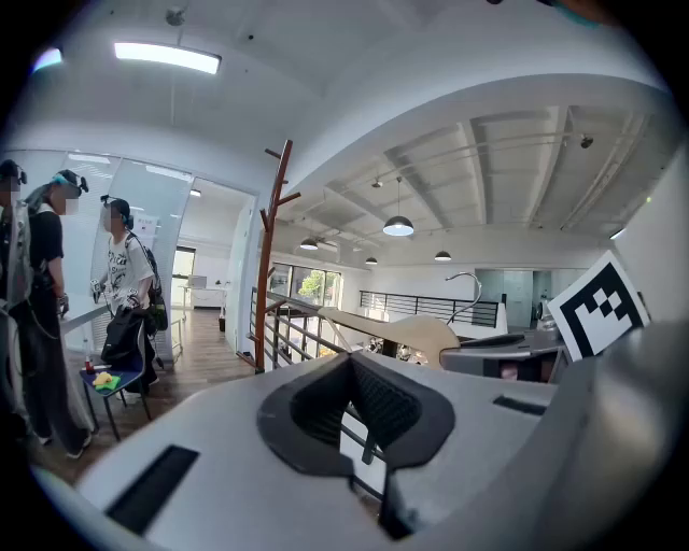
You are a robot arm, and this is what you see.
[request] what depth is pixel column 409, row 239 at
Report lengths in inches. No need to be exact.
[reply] It's about 264 inches away.
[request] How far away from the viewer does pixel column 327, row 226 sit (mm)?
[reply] 5930 millimeters.
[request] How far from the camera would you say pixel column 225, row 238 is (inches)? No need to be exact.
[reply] Around 164 inches.
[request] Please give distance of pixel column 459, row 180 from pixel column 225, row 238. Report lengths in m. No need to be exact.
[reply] Approximately 6.62 meters.
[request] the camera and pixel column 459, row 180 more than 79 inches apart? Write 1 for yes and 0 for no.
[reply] 1
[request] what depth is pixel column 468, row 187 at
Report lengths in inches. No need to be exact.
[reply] It's 134 inches away.
